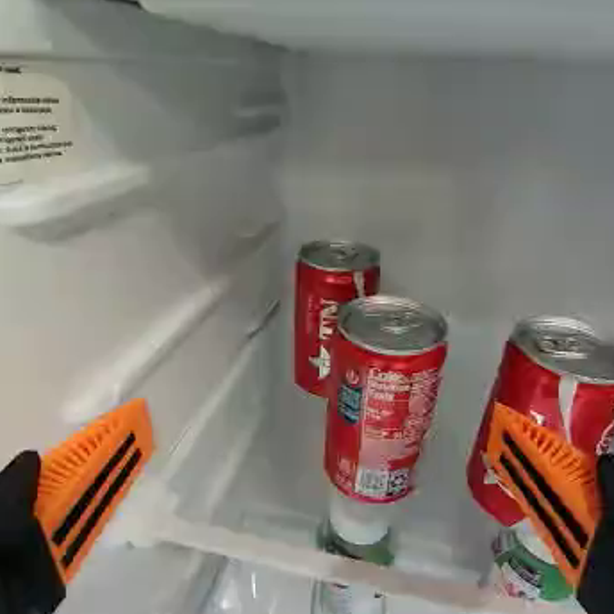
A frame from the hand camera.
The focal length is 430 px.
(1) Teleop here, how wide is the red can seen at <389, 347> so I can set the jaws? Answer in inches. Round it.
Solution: 2 in
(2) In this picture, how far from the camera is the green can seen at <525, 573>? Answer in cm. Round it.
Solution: 26 cm
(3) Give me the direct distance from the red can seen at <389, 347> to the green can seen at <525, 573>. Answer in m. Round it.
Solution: 0.19 m
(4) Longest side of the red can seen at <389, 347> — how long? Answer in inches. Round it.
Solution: 4 in
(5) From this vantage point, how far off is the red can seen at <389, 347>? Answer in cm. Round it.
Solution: 19 cm
